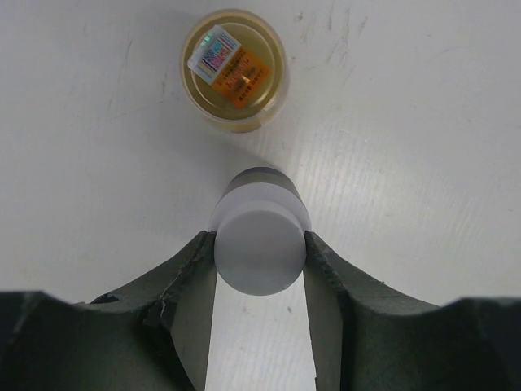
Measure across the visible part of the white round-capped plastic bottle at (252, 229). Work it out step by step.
Physical size: about 4.3 cm
Endpoints: (210, 223), (304, 238)
Size in the image = sqrt((304 - 210)^2 + (238 - 223)^2) = 95 px
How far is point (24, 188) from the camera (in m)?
0.216
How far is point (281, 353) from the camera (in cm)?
25.6
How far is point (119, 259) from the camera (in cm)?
23.1
